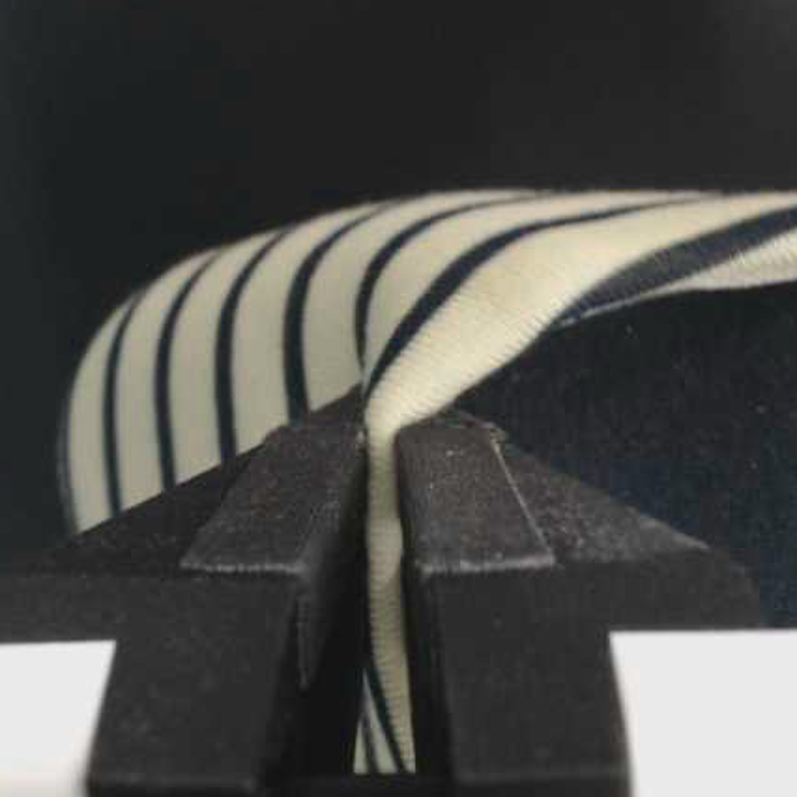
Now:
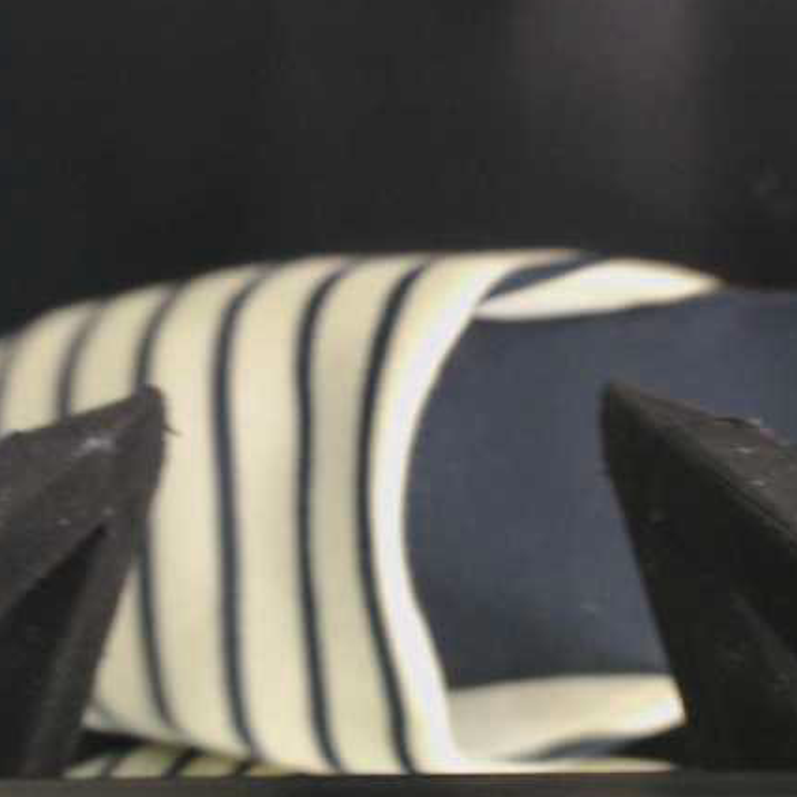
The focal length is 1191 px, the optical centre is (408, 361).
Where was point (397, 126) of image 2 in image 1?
[609, 173]
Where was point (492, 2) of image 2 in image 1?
[703, 32]
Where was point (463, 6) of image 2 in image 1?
[670, 39]
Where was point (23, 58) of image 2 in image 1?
[207, 141]
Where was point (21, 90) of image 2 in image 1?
[208, 174]
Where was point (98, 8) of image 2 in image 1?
[279, 82]
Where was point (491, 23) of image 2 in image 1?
[702, 54]
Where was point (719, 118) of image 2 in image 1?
out of view
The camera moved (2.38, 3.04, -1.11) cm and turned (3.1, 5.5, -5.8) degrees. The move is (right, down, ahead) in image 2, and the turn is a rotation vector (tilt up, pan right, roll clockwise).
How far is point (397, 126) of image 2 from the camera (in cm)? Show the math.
Same point in image 1: (609, 173)
Lens distortion: small
With the camera's turn undone = (609, 173) rotated by (-3.1, -5.5, 5.8) degrees = (507, 255)
Disparity in y = 255 − 126 = 129 px
Pixels from centre = 255 − 361 = -106 px
Depth = (focal length × move down − pixels from centre × move ahead) / disparity = (1191 × 3.04 − (-106) × (-1.11)) / 129 = (3620.64 − 117.66) / 129 = 3502.98 / 129 = 27.2 cm
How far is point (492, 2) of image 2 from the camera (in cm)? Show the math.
Same point in image 1: (703, 32)
Lens distortion: small
With the camera's turn undone = (703, 32) rotated by (-3.1, -5.5, 5.8) degrees = (609, 131)
Disparity in y = 131 − 2 = 129 px
Pixels from centre = 131 − 361 = -230 px
Depth = (focal length × move down − pixels from centre × move ahead) / disparity = (1191 × 3.04 − (-230) × (-1.11)) / 129 = (3620.64 − 255.3) / 129 = 3365.34 / 129 = 26.1 cm
